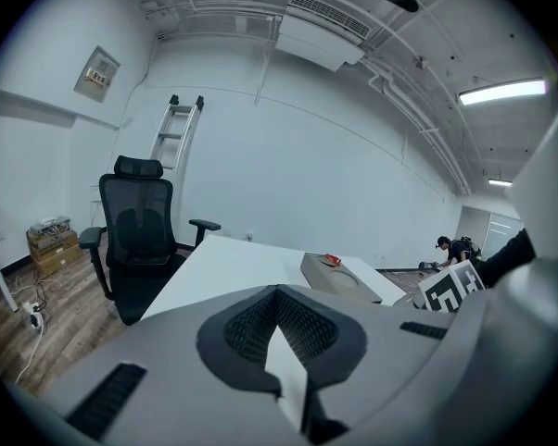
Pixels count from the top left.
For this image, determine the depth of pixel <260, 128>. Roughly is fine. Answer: About 1.5 m.
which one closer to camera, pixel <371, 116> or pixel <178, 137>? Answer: Pixel <178, 137>.
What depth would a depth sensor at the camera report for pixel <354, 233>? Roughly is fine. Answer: About 2.1 m.
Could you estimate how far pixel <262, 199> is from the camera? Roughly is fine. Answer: About 1.7 m.
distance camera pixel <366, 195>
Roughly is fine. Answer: About 1.9 m.
